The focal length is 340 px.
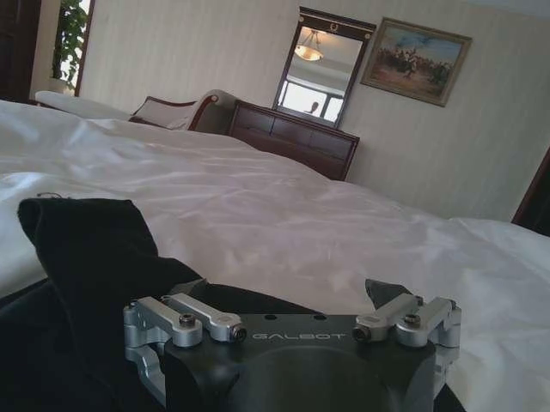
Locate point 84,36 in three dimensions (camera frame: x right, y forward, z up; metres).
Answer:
(-2.107, 3.750, 1.951)

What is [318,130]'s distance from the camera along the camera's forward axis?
9.503ft

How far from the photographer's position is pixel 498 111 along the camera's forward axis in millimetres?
2962

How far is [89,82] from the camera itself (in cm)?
382.4

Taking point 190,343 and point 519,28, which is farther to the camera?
point 519,28

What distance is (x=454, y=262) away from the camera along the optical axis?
590 mm

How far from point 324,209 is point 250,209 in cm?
23.7

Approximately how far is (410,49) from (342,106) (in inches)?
30.19

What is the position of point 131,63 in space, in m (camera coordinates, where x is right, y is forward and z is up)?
(-1.539, 3.680, 1.614)

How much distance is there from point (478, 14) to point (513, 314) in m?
3.386

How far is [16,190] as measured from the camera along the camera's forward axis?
0.302m

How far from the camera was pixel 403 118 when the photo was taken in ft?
10.352

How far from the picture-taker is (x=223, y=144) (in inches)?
49.91

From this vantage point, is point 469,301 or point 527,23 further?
point 527,23

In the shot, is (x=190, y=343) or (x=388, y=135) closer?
(x=190, y=343)

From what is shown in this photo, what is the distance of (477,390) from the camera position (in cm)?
26.0

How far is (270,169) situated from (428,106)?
2707 mm
